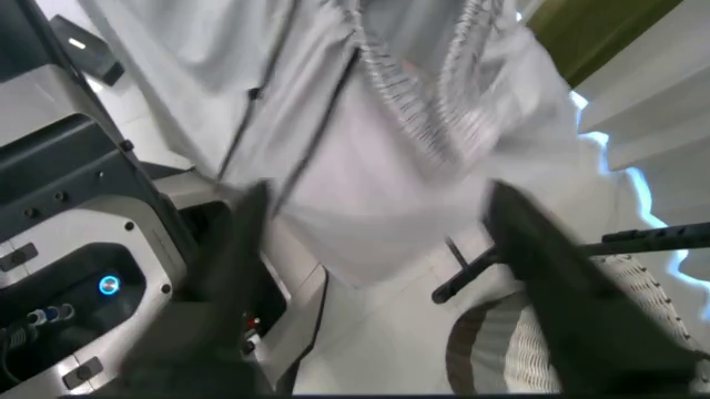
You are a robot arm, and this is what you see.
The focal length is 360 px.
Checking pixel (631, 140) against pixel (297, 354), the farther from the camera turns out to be pixel (631, 140).
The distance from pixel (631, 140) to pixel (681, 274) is 520 millimeters.
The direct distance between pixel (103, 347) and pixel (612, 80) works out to 1451 millimeters.
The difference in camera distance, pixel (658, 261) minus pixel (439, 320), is 183 millimeters.
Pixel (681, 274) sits 1234 millimeters from the camera.
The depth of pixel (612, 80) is 1148 millimeters.
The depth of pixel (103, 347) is 273 millimeters.
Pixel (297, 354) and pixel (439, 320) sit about 491 millimeters from each other.
